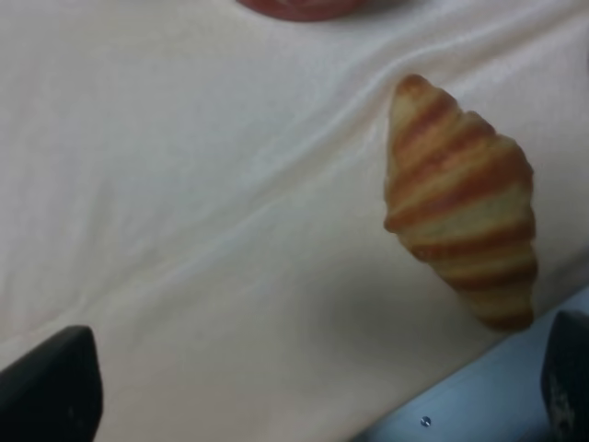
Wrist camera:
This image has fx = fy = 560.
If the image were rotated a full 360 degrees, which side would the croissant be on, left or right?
right
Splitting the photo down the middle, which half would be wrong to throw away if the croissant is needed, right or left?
right
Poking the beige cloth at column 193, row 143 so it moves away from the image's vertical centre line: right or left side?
right
